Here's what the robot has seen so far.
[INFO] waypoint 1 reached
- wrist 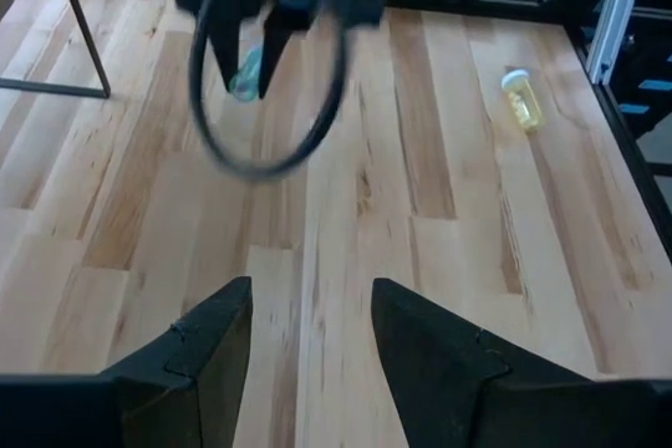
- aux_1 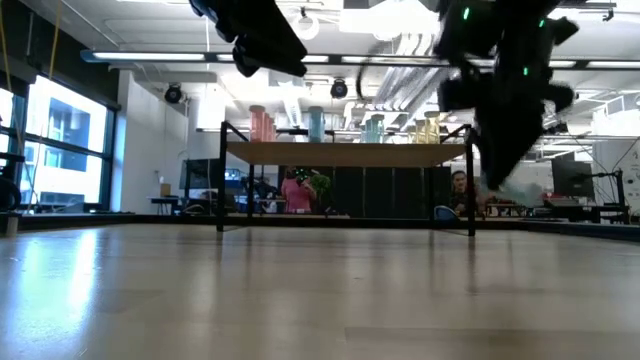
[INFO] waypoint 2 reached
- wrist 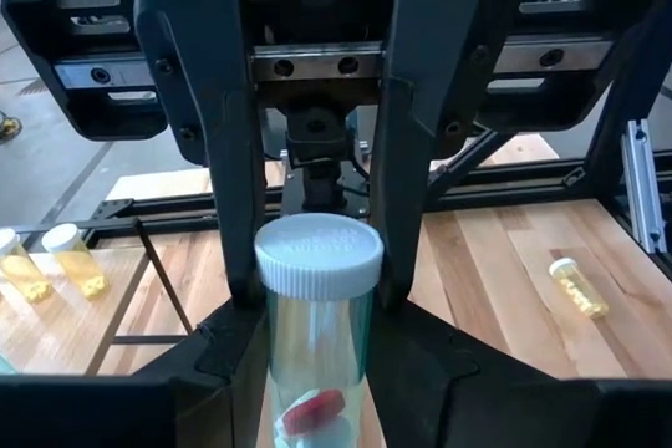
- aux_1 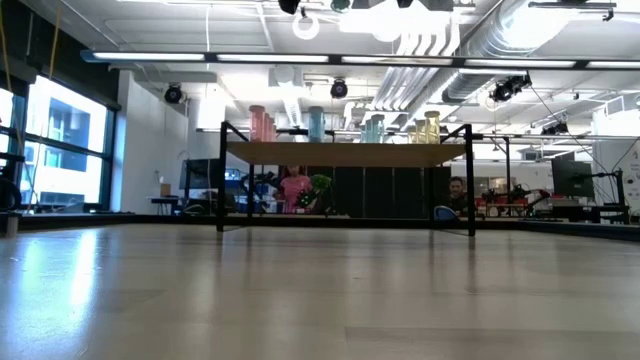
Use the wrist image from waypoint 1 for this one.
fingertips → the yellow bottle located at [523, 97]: 42 centimeters
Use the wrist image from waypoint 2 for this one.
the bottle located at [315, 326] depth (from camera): 8 centimeters
